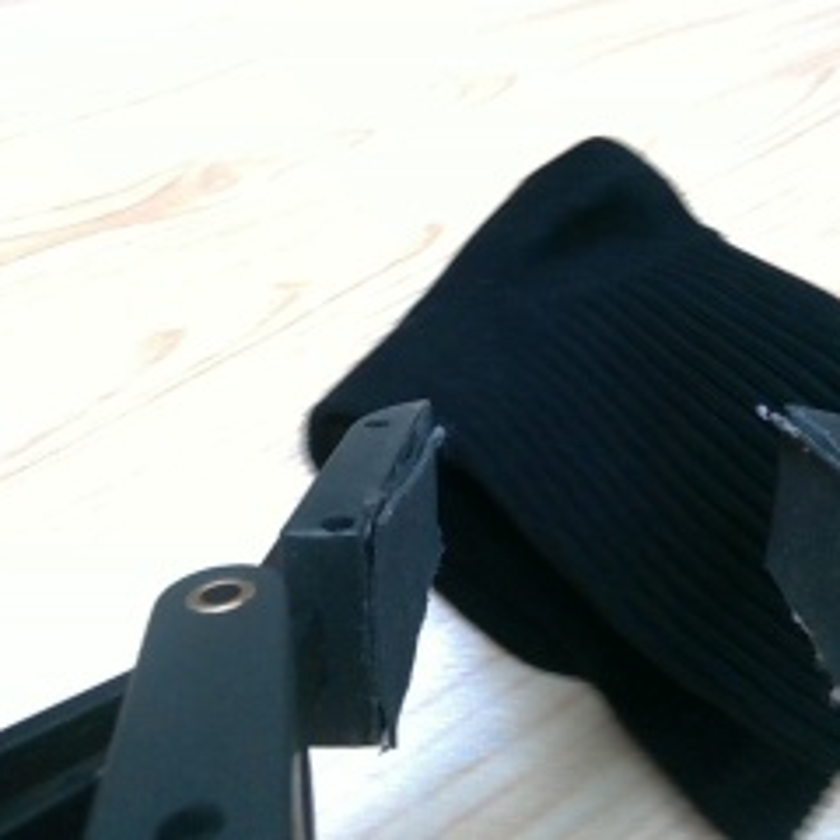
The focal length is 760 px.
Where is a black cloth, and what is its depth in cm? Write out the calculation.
Location: (600, 341)
Opposite edges: (524, 655), (826, 296)
Size in pixels = sqrt((826 - 524)**2 + (655 - 296)**2) = 469 px
Physical size ~ 9.6 cm
Depth = focal length * physical size / size in pixels = 760 * 9.6 / 469 = 15.6 cm
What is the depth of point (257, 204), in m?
0.241
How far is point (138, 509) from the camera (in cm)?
17.3
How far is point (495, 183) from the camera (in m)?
0.260
